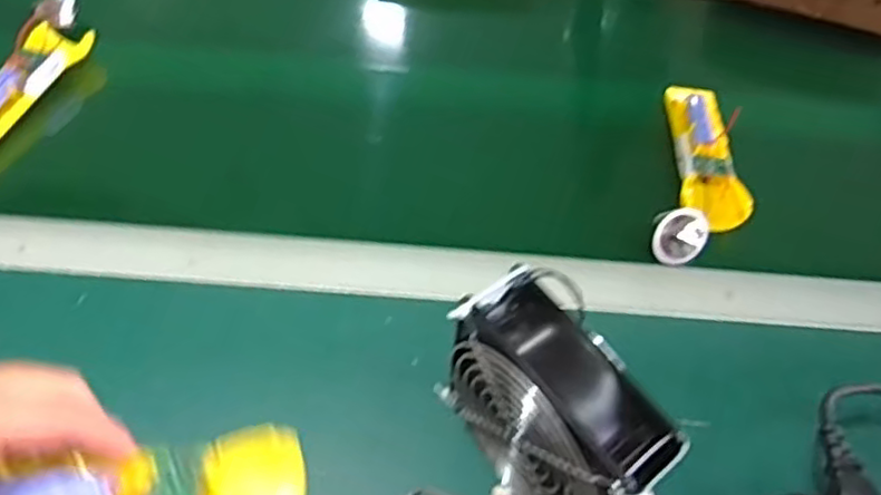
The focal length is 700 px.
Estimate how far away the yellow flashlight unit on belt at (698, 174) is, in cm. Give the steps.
Opposite edges: (701, 88), (687, 264)
Real size ≈ 15.2 cm
Size in the image = √((701 − 687)² + (264 − 88)²) = 177 px
Distance from the camera = focal length × real size / size in the image = 700 × 15.2 / 177 = 60.1 cm
